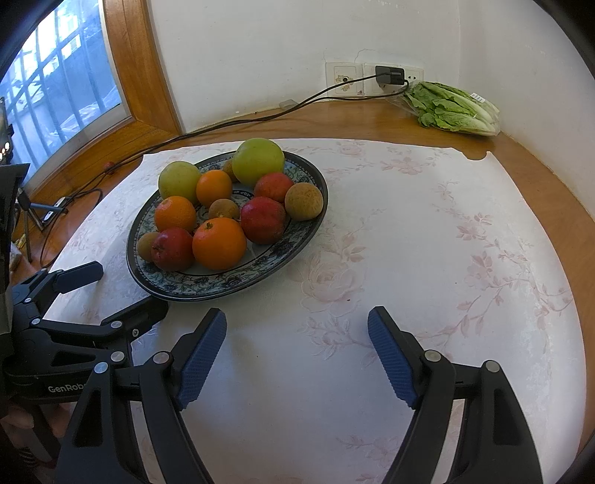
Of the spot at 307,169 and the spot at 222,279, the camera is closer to the spot at 222,279.
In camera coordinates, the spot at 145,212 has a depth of 0.184 meters.
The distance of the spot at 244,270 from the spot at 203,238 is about 0.033 meters.
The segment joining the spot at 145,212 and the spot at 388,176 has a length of 0.239 meters.
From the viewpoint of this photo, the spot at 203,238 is 0.131 meters away.
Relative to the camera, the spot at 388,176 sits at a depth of 0.206 meters.
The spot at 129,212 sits 0.221 meters from the camera.
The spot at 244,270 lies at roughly 0.142 meters from the camera.
